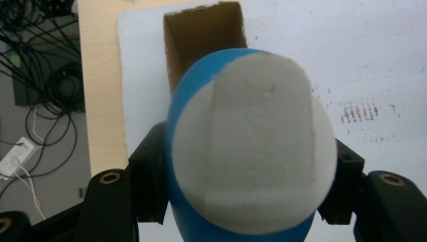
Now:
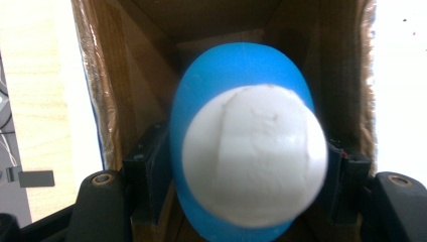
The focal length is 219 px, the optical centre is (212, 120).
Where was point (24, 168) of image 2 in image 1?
hidden
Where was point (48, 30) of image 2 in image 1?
[116, 102]
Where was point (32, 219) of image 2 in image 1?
hidden
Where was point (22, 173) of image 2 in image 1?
hidden
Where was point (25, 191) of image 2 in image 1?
hidden
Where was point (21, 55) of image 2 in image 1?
[99, 117]
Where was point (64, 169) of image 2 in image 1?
hidden
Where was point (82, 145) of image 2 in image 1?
hidden
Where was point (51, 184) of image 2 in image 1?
hidden
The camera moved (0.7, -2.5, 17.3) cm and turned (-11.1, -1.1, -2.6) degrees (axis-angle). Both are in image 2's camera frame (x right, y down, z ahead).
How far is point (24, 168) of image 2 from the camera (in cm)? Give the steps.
Match in image 1: hidden, so can't triangulate
Estimated depth: about 26.6 cm
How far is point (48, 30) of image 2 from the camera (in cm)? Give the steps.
Match in image 1: (116, 102)
Lens distortion: small
With the camera's turn undone = (116, 102) rotated by (11.1, 1.1, 2.6) degrees = (119, 54)
Shift in x = 119 - 48 = 71 px
Pixels from centre = 119 - 212 = -93 px
Depth = (focal length * move right - pixels from centre * move ahead) / shift = (219 * 0.7 - (-93) * 17.3) / 71 = (153.3 - (-1608.9)) / 71 = 1762.2 / 71 = 24.8 cm
